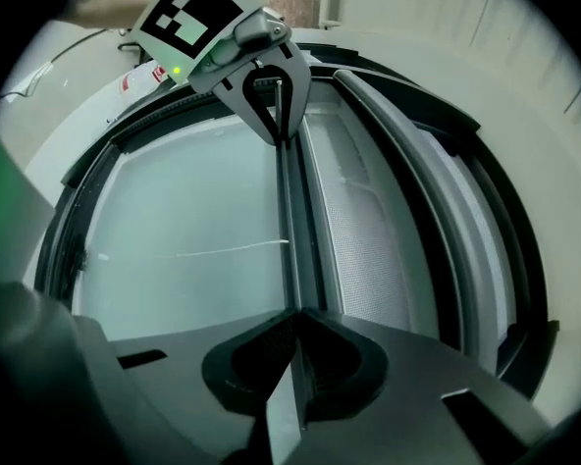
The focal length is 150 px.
(1) I want the one farther from the camera, point x=218, y=177 or the screen at x=375, y=230.
Solution: point x=218, y=177
(2) What's the distance to point x=370, y=258 from the camera position?
Solution: 18.3 cm
(3) So how far away from us is point x=201, y=284 in this picture?
Solution: 17.9 cm
(4) is point x=325, y=120 nearer to camera compared to point x=255, y=251
Solution: no
(5) How far apart are point x=370, y=258 and the screen at x=375, y=230 in real space, point to point?
Solution: 4.4 cm
(6) Who is nearer to the camera, point x=271, y=147 or point x=272, y=309?
Solution: point x=272, y=309
(7) Straight-line distance, point x=271, y=147 to point x=201, y=284?
Solution: 27.6 cm
